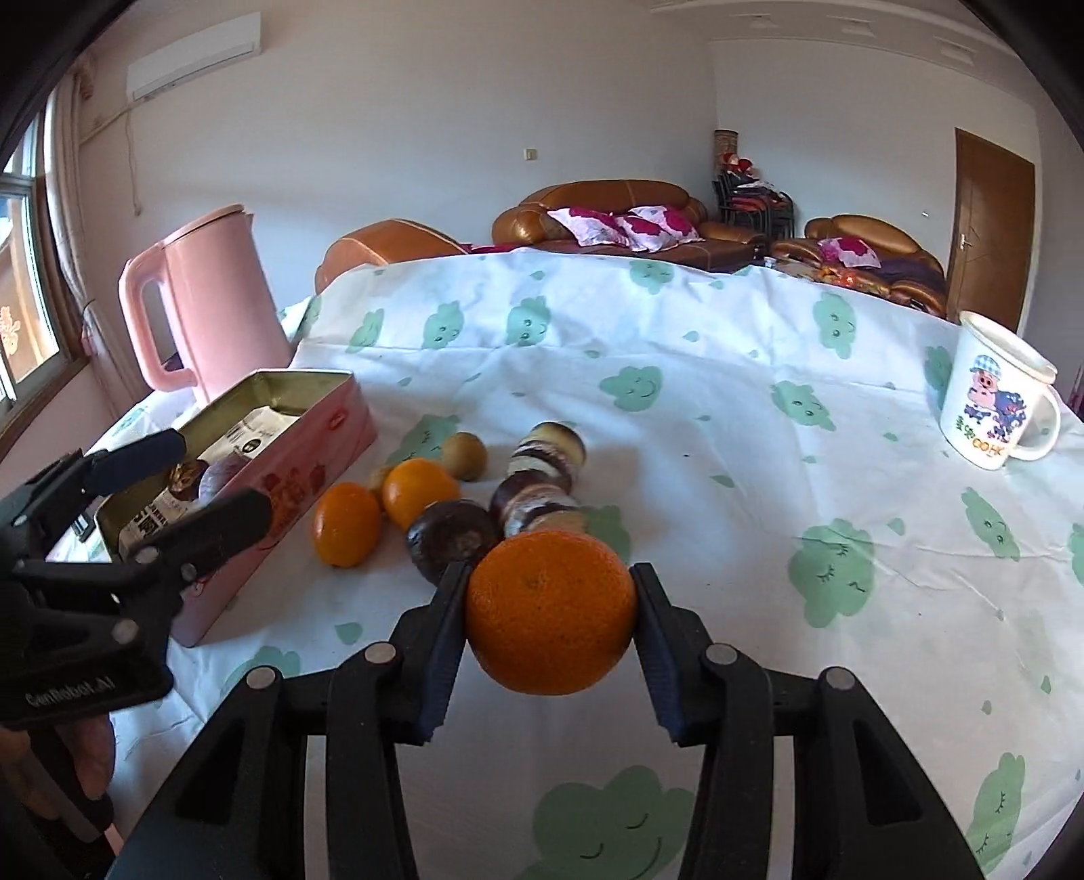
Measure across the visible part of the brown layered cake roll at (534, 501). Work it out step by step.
Real size ~ 3.5 cm
Endpoints: (490, 505), (573, 499)
Apparent size = sqrt((573 - 490)**2 + (505 - 499)**2) = 83 px
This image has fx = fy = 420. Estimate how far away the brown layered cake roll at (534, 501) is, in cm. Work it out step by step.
Depth = focal length * real size / apparent size = 420 * 3.5 / 83 = 17.7 cm
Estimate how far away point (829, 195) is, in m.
2.596
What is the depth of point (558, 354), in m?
0.336
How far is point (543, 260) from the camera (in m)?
0.381
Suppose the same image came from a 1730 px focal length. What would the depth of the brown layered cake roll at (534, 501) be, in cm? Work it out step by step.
Depth = focal length * real size / apparent size = 1730 * 3.5 / 83 = 73.0 cm
